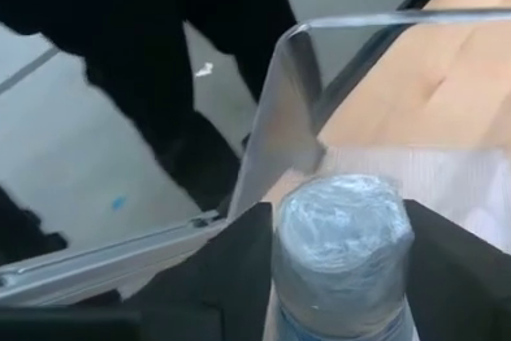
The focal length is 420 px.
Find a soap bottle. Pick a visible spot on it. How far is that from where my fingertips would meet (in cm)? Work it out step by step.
Where the fingertips would meet: pixel (337, 218), depth: about 10.9 cm
Soap bottle: pixel (342, 251), depth: about 8.4 cm
Ahead = object depth - fingertip depth = 8.4 - 10.9 = -2.5 cm
Right of the fingertips: about -0.1 cm
Down from the fingertips: about 0.2 cm
Total distance = sqrt(ahead^2 + right^2 + down^2) = sqrt((-2.5)^2 + (-0.1)^2 + 0.2^2) = 2.5 cm
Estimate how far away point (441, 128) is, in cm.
30.2
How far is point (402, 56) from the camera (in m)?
0.353
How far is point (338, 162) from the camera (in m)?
0.299
